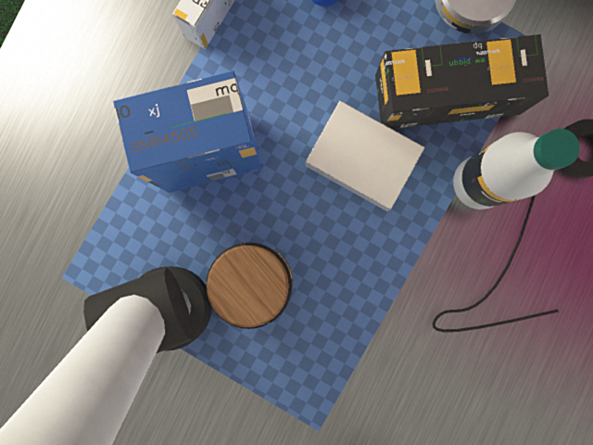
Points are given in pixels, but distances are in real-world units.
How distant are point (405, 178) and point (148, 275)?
11.52 inches

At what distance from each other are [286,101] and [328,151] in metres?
0.083

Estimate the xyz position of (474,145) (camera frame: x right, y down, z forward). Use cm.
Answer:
(19.8, -8.6, 75.5)

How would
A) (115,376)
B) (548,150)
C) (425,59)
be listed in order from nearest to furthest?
1. (115,376)
2. (548,150)
3. (425,59)

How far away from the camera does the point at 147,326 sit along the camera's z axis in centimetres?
50.9

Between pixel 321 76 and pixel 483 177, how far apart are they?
22.7 cm

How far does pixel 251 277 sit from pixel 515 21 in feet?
1.398

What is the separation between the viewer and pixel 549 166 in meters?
0.526

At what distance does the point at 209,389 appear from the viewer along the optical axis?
2.431 ft

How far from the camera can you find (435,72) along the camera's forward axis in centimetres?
67.0

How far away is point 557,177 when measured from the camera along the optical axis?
2.469ft

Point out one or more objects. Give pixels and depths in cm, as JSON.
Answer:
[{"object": "box", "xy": [188, 133], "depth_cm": 58.2}, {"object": "bottle", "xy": [513, 168], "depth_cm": 58.2}]

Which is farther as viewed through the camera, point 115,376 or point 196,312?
point 196,312

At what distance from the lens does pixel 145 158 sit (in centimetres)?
58.1

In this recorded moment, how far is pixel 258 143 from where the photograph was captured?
0.756m

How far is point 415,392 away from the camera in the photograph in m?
0.740

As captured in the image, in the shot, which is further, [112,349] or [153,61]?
[153,61]

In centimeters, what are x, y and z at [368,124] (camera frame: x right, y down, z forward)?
(7.7, -10.4, 72.4)
